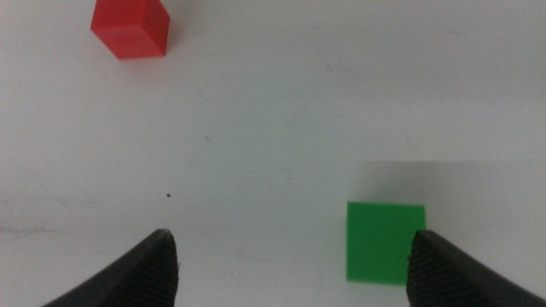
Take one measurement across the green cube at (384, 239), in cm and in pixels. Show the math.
Physical span ≈ 5.2 cm
Edge pixels: (383, 284), (386, 203)
Span in the image = √((386 - 383)² + (284 - 203)²) = 81 px
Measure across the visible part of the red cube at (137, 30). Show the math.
Physical span ≈ 7.0 cm
Edge pixels: (91, 30), (168, 30)
Span in the image = 168 - 91 = 77 px
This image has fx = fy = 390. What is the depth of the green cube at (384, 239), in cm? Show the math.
Depth = focal length · physical span / span in the image = 390 · 5.2 / 81 = 25.0 cm
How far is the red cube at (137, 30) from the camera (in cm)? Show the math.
Depth = focal length · physical span / span in the image = 390 · 7.0 / 77 = 35.5 cm
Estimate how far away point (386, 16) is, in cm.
36.5
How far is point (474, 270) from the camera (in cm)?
9.1
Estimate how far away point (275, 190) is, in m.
0.326
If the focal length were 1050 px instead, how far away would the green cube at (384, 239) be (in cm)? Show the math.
Depth = focal length · physical span / span in the image = 1050 · 5.2 / 81 = 67.4 cm
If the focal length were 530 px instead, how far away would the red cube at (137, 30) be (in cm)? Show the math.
Depth = focal length · physical span / span in the image = 530 · 7.0 / 77 = 48.2 cm
